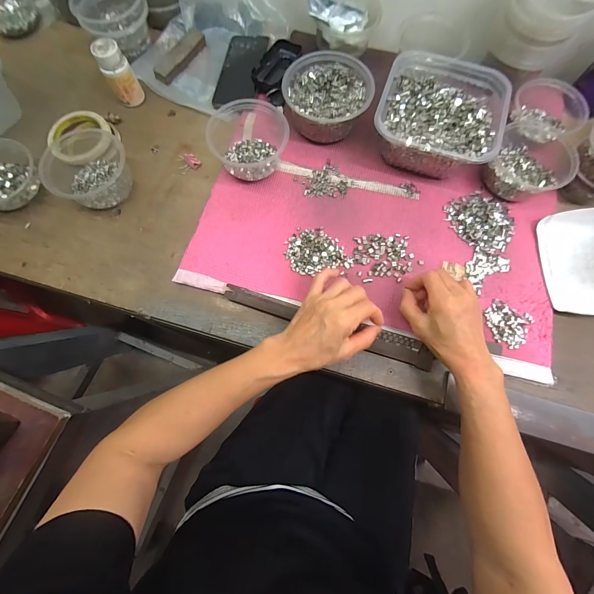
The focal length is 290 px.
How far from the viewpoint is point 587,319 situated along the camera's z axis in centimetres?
40.6

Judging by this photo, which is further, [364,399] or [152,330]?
[152,330]

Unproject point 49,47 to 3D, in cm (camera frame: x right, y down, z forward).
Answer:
(-47.0, -47.4, 55.1)

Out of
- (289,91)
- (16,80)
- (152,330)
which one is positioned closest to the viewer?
(289,91)

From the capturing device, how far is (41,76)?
0.532m

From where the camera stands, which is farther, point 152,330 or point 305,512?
point 152,330

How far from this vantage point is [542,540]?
27.3 centimetres

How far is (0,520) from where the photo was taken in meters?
0.371

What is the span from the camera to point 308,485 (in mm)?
473

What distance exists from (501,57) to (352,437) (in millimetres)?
685

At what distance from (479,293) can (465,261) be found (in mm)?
50

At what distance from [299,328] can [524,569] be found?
29.8 centimetres

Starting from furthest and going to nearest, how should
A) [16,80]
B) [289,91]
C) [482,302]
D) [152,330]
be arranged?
[152,330] > [16,80] > [289,91] > [482,302]

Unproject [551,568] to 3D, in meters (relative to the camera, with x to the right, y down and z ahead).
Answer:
(0.229, 0.244, 0.261)

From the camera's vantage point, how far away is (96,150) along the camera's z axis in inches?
18.23

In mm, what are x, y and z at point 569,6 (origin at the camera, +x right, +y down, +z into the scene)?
(370, -395, 395)

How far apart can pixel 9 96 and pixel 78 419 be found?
53.6cm

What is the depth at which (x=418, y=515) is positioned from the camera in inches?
33.44

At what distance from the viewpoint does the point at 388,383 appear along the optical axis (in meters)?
0.390

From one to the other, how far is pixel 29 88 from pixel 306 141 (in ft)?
1.665

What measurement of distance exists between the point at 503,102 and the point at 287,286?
40.8 centimetres

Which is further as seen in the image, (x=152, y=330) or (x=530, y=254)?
(x=152, y=330)

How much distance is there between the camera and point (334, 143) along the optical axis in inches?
18.69
